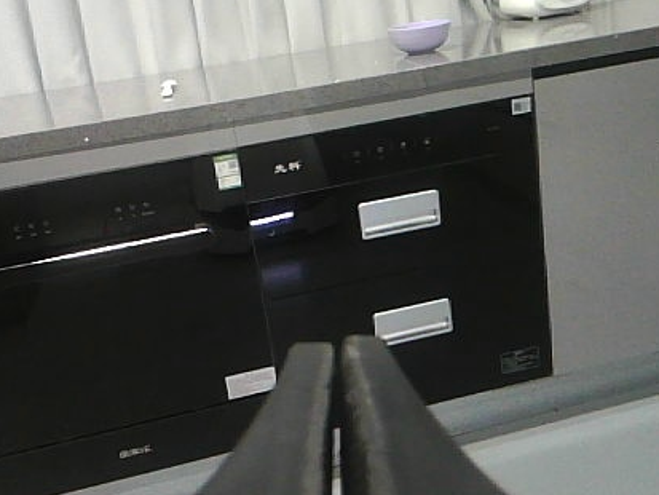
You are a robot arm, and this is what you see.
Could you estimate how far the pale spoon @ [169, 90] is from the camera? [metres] Approximately 1.59 m
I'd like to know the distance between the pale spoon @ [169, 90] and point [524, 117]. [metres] Approximately 0.71 m
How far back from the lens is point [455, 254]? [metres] Approximately 1.61 m
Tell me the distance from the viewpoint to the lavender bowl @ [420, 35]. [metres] Approximately 1.59 m
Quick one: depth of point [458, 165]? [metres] Approximately 1.55 m
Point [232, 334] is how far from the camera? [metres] Approximately 1.57 m
